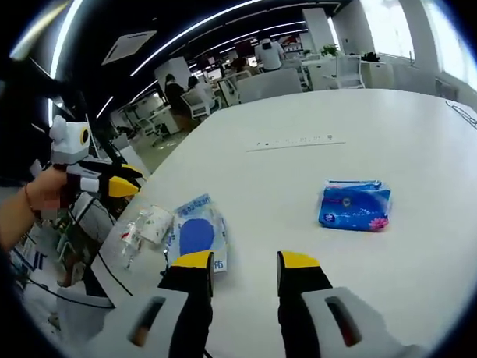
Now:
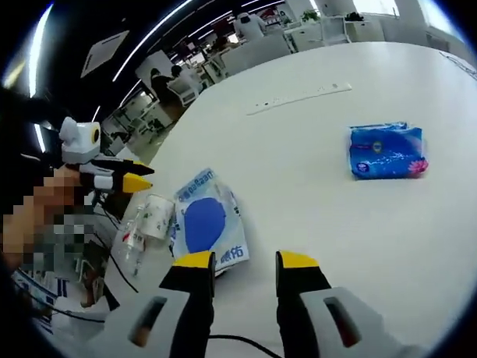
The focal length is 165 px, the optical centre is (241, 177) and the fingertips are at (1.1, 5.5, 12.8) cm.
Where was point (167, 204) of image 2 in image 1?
[168, 216]
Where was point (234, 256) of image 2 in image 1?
[217, 267]
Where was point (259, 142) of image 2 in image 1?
[252, 180]
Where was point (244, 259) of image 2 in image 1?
[223, 270]
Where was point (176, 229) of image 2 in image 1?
[172, 238]
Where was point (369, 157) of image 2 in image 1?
[337, 209]
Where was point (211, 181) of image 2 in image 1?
[207, 205]
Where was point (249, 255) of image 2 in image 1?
[227, 269]
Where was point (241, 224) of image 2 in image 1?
[225, 245]
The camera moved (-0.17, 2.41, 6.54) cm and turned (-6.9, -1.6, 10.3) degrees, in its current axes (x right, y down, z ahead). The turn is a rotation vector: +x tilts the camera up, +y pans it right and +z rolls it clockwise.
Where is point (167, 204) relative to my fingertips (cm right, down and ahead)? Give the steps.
Same point in image 1: (168, 216)
Lens distortion: too large to triangulate
Depth ≈ 29.2 cm
Right of the camera ≈ -14.3 cm
Down from the camera ≈ 5.2 cm
Offset = (right, down, depth) - fingertips = (-14.3, 5.2, 29.2) - (1.1, 5.5, 12.8) = (-15.4, -0.3, 16.4) cm
Between the fingers? no
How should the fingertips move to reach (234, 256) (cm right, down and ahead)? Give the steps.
Same point in image 1: (217, 267)
Lens distortion: too large to triangulate
Depth ≈ 16.1 cm
Right of the camera ≈ -0.7 cm
Down from the camera ≈ 8.4 cm
Offset = (right, down, depth) - fingertips = (-0.7, 8.4, 16.1) - (1.1, 5.5, 12.8) = (-1.8, 2.9, 3.3) cm
Between the fingers? no
